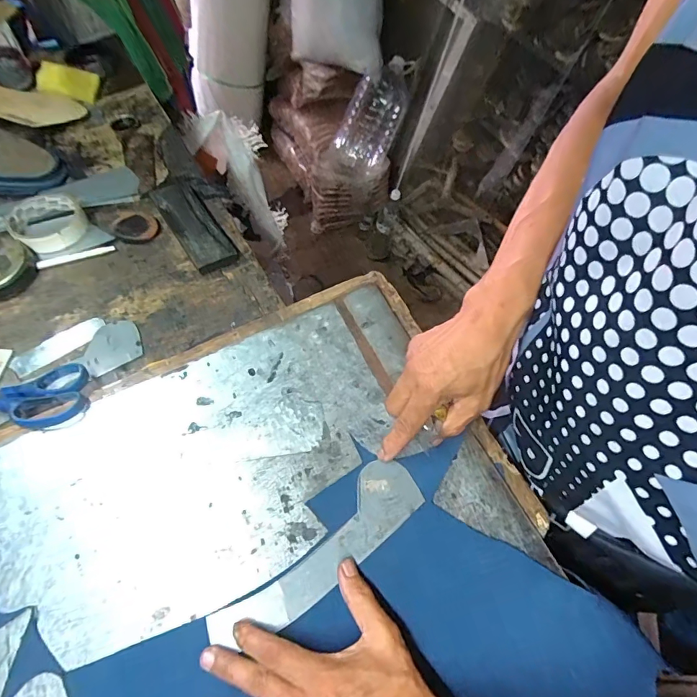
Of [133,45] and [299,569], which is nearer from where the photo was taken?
[299,569]

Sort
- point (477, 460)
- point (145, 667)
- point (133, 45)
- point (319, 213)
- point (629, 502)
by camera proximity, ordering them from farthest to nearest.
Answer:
point (319, 213)
point (133, 45)
point (477, 460)
point (145, 667)
point (629, 502)

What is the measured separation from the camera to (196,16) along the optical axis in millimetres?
1701

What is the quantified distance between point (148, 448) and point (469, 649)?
12.60 inches

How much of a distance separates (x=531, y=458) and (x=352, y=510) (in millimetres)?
164

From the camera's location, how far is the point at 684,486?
0.812 ft

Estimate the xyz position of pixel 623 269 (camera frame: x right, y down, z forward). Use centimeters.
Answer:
(15.8, -4.5, 24.7)

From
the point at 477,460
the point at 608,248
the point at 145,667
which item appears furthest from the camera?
the point at 477,460

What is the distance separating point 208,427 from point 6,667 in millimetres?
221

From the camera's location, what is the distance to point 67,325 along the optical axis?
0.49m

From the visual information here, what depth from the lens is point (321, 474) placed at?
15.58 inches

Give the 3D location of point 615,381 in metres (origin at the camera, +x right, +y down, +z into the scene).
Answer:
(0.159, 0.019, 0.257)

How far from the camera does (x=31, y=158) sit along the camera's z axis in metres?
0.60

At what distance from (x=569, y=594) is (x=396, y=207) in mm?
1515

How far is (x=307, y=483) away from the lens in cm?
39.2

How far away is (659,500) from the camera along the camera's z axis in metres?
0.27

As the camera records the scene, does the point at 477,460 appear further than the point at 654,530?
Yes

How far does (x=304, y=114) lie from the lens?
5.706 feet

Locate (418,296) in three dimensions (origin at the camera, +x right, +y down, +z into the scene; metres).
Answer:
(0.272, -0.202, 1.672)

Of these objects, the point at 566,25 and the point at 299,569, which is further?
the point at 566,25

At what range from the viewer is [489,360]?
350 millimetres

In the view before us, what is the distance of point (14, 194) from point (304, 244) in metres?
1.20

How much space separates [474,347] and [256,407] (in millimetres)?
212
